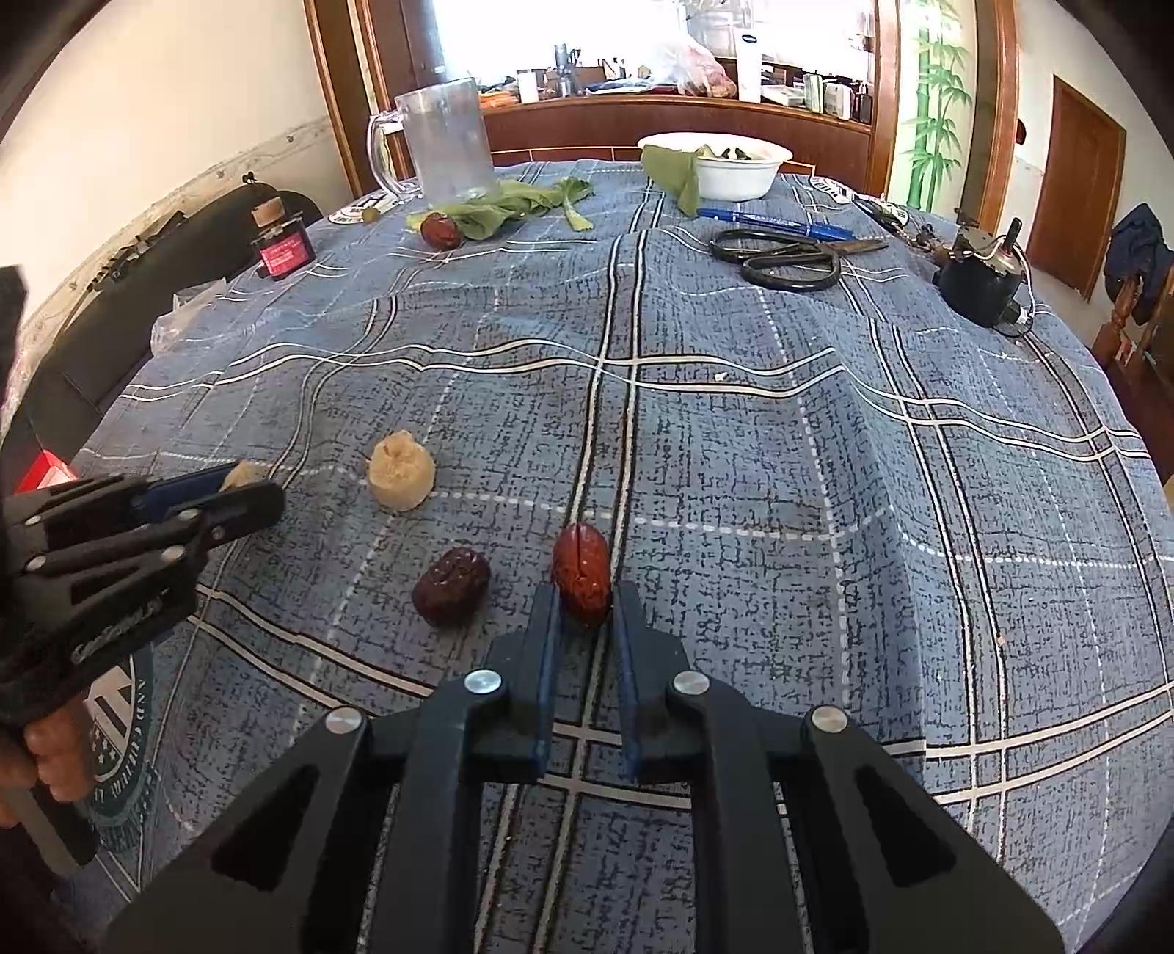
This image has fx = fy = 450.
Hey, how wide's the red jujube at <582, 573>?
0.016 m
What's the camera's distance to the white bowl at <734, 166>?
a. 0.301 m b. 0.610 m
a
Length of the straight line joining the white bowl at <734, 166> and the red jujube at <582, 573>?
a. 1.474 m b. 0.741 m c. 0.187 m d. 0.373 m
d
